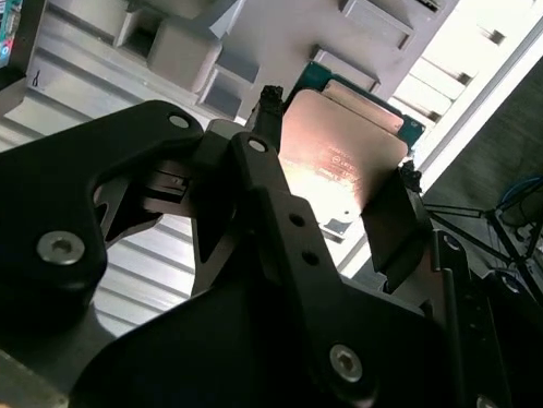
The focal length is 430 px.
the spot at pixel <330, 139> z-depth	0.140 m
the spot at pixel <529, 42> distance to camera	0.329 m
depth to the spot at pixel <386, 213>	0.141 m
